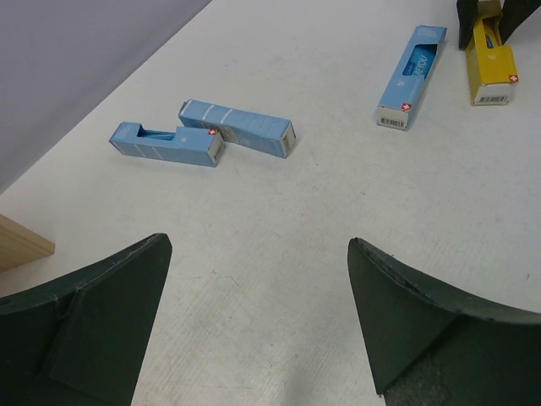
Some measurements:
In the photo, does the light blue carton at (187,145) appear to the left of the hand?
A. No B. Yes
B.
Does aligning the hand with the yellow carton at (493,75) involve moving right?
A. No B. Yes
B.
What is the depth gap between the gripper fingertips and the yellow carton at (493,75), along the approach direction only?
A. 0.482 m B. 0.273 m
B.
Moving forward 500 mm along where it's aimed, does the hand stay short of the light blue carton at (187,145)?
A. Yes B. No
B.
